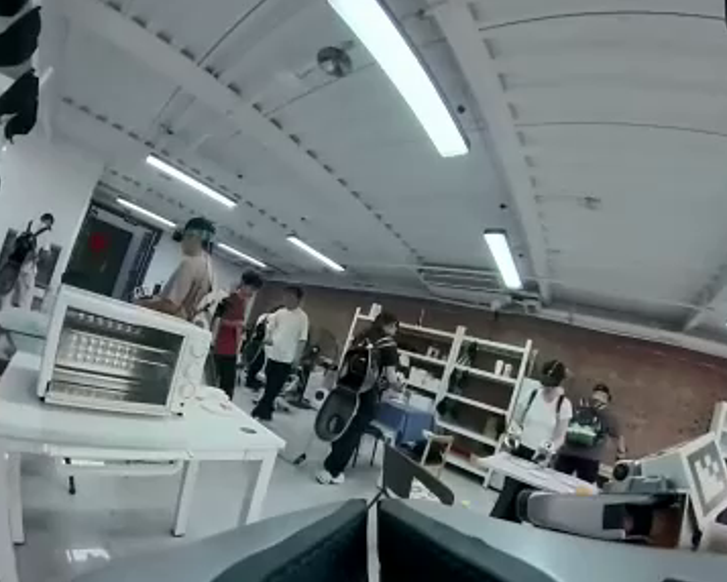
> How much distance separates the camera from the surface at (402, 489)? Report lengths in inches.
56.0 inches
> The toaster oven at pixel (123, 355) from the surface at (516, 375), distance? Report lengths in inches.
160.4 inches
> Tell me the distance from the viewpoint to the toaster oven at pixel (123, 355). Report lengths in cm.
67.1 centimetres
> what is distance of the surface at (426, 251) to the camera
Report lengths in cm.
450.4 centimetres
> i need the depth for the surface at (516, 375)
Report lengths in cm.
364.3 centimetres
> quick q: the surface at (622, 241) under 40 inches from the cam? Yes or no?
no
